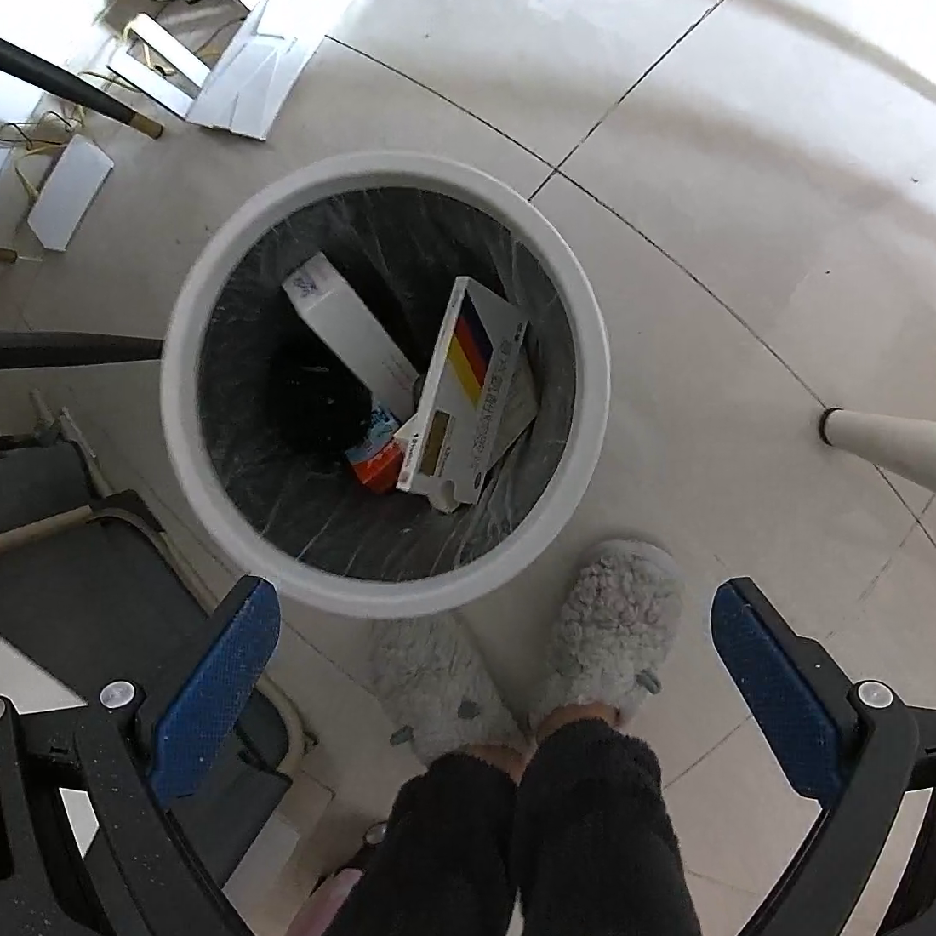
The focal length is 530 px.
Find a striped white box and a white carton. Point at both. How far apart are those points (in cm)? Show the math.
Striped white box: at (477, 383), depth ≈ 33.3 cm
White carton: at (350, 332), depth ≈ 32.0 cm
Gap across the image ≈ 8.6 cm
Depth gap = 33.3 - 32.0 = 1.3 cm
Straight-line distance = √(gap across the image² + depth gap²) = √(8.6² + 1.3²) = 8.7 cm
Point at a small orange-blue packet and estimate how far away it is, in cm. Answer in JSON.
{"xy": [375, 464], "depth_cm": 37.7}
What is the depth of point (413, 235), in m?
0.295
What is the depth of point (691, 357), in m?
0.471
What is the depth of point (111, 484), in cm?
56.1
